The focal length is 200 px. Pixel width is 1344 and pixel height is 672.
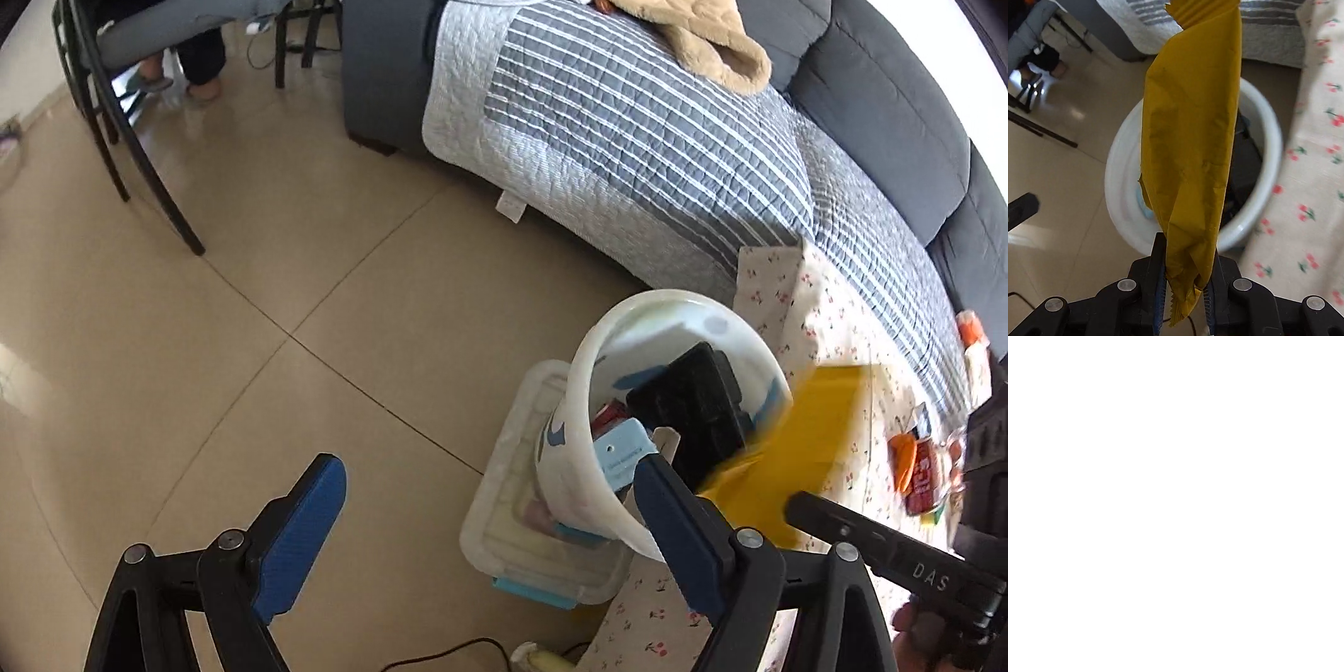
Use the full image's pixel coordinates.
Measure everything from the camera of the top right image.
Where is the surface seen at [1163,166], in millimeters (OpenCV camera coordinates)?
(-5, -1, 86)

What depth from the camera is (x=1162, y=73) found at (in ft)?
0.253

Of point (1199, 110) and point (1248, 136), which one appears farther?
point (1248, 136)

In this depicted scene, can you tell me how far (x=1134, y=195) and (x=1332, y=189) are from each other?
217 mm

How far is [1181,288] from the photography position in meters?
0.090

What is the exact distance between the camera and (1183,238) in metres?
0.080

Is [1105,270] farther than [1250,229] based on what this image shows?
Yes

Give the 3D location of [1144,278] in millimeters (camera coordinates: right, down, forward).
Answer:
(-14, 45, 81)

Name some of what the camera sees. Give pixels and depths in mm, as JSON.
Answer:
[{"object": "white bin", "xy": [1263, 164], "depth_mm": 153}]

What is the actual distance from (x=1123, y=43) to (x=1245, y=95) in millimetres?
677

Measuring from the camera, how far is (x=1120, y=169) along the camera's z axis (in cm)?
25.8

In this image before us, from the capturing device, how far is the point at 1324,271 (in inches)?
4.10

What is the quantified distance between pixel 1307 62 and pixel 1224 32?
17.4 centimetres

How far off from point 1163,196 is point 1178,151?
0.90 inches

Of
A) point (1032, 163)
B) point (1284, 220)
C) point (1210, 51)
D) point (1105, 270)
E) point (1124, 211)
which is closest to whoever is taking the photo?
point (1210, 51)

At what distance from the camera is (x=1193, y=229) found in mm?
76

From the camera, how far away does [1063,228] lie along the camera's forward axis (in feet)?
2.497

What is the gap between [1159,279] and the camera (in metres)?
0.078
